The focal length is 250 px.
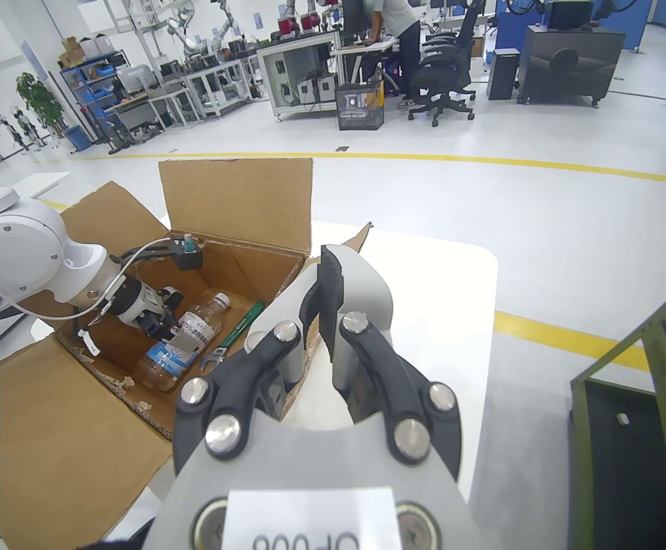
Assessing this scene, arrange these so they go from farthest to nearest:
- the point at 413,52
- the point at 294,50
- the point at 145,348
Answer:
the point at 294,50, the point at 413,52, the point at 145,348

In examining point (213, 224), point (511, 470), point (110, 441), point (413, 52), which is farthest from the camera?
point (413, 52)

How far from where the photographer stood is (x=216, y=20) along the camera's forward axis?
410.0 centimetres

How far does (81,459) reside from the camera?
0.639ft

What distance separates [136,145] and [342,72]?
148.37 inches

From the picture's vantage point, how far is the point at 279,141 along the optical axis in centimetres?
289.2

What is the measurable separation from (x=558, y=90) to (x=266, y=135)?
3206 mm

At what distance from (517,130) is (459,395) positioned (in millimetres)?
2689

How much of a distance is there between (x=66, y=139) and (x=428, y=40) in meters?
6.33

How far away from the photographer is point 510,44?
8.782 ft

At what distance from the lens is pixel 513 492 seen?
2.107ft

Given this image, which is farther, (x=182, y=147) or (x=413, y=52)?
(x=182, y=147)

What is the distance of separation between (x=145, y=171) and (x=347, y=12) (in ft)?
9.67

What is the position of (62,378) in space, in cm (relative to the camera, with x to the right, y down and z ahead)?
(-29.0, 12.4, 26.2)

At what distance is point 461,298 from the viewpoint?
417mm

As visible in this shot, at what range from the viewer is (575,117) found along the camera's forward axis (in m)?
2.04

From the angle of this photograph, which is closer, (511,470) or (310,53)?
(511,470)

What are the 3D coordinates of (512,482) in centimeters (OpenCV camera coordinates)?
(55.7, 62.3, 65.9)

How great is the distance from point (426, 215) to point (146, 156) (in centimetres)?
406.7

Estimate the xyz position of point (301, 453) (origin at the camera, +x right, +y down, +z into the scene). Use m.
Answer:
(-0.005, 0.041, 0.055)

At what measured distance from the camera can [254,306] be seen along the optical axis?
19.24 inches

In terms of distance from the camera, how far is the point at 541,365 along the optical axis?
847 mm

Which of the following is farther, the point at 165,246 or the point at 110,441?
the point at 165,246
